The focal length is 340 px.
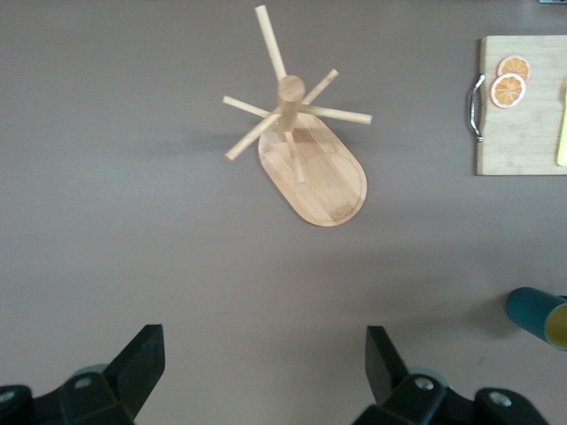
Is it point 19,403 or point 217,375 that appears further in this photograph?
point 217,375

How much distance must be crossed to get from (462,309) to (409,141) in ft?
1.076

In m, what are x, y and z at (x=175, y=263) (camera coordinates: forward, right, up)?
(0.610, -0.196, -0.084)

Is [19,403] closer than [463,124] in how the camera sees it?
Yes

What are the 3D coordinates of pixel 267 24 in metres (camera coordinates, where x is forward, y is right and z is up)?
(0.350, -0.019, 0.197)

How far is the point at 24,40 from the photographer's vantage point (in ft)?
1.873

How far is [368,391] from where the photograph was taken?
2.112 feet

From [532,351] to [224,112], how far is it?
72.8cm

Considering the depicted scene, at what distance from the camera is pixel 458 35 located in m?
0.596

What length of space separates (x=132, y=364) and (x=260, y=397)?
58.9 centimetres

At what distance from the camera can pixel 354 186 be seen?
23.67 inches

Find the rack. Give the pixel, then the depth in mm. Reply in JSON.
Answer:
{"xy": [306, 146], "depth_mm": 592}

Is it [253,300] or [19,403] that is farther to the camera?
[253,300]

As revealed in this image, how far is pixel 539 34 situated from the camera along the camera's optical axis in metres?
0.598

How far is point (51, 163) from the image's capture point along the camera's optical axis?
0.587 meters

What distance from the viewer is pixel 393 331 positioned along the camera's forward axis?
636mm

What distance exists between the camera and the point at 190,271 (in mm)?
612

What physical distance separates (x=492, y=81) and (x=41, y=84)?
2.528 ft
